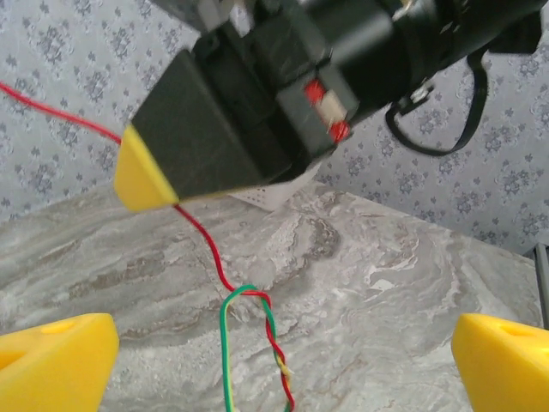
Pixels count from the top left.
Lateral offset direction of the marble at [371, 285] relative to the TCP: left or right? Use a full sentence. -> Aligning the TCP with the marble at [371, 285] requires a shift to the right.
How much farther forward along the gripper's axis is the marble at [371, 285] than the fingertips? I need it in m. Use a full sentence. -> Ignoring sideways offset, the marble at [371, 285] is ahead of the fingertips along the gripper's axis by 0.303 metres.
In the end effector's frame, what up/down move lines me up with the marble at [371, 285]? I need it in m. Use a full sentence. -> In the gripper's frame, the vertical correction needed to align with the marble at [371, 285] is 0.225 metres down.
